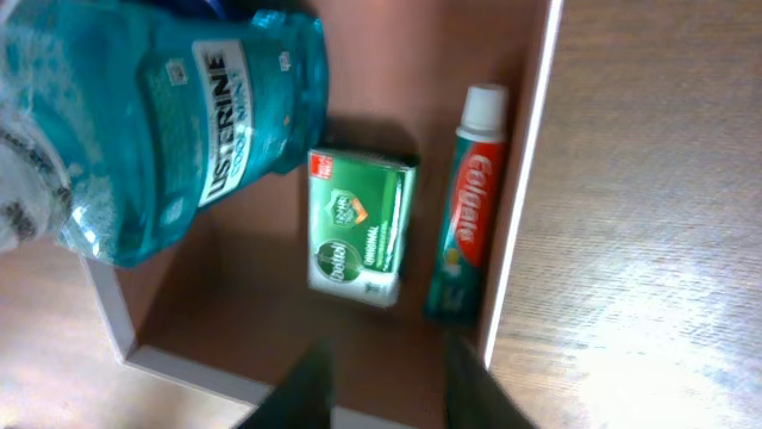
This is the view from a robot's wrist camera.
The estimated width of the green packet at (361, 180) is 2.1 inches.
Ranking the green packet at (361, 180) and the teal Listerine mouthwash bottle at (162, 106) by depth, the farther comes out as the green packet.
